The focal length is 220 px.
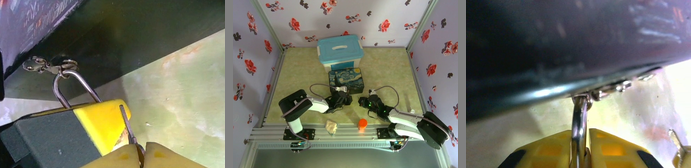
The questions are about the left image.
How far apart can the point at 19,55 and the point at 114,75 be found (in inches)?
3.03

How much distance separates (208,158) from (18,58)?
142 mm

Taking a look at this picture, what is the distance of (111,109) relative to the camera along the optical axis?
0.146m

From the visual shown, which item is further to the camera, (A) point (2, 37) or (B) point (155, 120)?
(A) point (2, 37)

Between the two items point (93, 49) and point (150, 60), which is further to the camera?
point (150, 60)

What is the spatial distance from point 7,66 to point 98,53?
0.263 ft

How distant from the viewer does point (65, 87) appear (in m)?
0.225

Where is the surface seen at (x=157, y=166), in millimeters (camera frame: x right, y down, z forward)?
(15, 27, 72)

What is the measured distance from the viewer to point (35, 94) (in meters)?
0.240

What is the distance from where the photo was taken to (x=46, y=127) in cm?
13.2

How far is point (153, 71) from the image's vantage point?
0.560 ft

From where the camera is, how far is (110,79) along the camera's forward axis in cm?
20.7

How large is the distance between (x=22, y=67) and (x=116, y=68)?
70 mm

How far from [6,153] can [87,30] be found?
8.6cm

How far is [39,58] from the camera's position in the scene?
0.149m

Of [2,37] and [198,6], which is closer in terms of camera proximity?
[198,6]

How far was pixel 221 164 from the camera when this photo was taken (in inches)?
4.74

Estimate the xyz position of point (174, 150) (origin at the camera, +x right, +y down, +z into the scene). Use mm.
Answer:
(42, 45, 147)

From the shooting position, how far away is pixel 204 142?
0.130 metres

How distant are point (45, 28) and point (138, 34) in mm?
53

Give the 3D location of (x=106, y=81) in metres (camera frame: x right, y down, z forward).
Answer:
(-0.006, -0.002, 0.212)

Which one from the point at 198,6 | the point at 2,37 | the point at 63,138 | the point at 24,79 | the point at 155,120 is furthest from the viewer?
the point at 2,37

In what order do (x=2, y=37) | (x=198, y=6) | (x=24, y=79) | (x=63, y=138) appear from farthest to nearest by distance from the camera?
(x=2, y=37) > (x=24, y=79) > (x=63, y=138) > (x=198, y=6)
